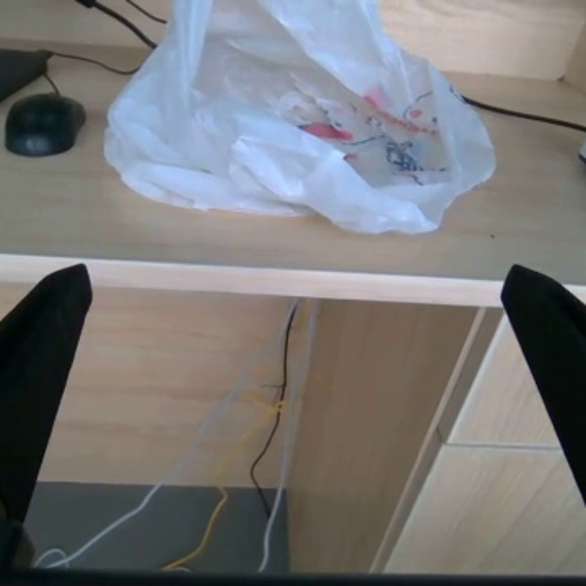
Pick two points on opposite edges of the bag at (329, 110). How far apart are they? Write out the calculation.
True span ≈ 29.4 cm
Edge pixels: (129, 82), (485, 133)
Span in pixels = √((485 − 129)² + (133 − 82)²) = 360 px
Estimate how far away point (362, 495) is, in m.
0.609
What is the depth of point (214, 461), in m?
1.176
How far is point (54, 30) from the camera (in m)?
0.678
